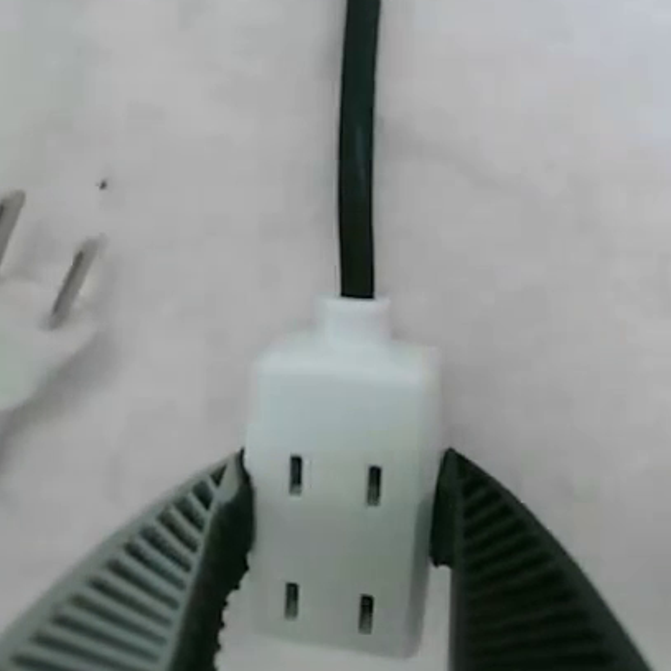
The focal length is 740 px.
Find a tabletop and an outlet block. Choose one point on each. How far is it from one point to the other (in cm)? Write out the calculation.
Tabletop: pixel (640, 197), depth ≈ 11.6 cm
Outlet block: pixel (335, 445), depth ≈ 11.4 cm
Offset in the image plane ≈ 6.1 cm
Depth offset = 11.6 − 11.4 = 0.2 cm
Total distance = √(offset in the image plane² + depth offset²) = √(6.1² + 0.2²) = 6.1 cm
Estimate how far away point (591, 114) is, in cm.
11.2
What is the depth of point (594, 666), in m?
0.083
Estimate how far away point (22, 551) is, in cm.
14.4
